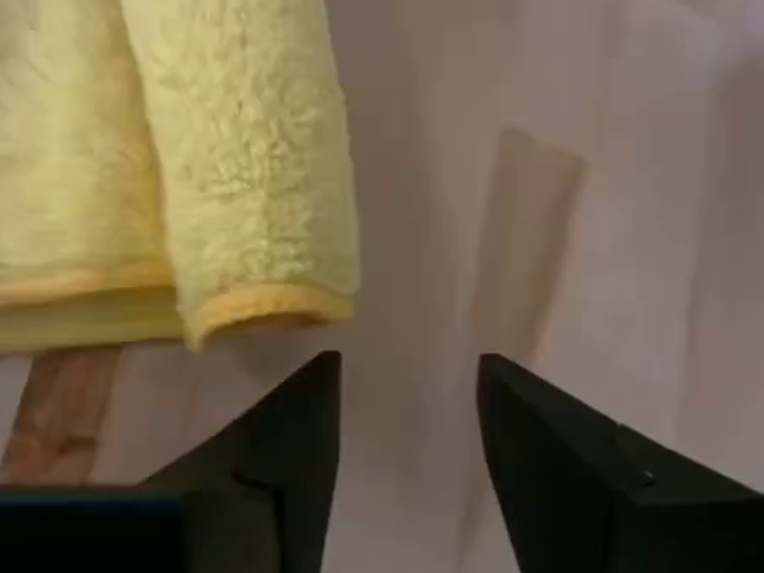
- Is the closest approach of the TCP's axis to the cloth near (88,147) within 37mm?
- No.
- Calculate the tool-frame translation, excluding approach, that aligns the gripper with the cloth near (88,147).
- 62mm left, 45mm up.
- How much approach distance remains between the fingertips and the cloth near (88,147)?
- 5mm.
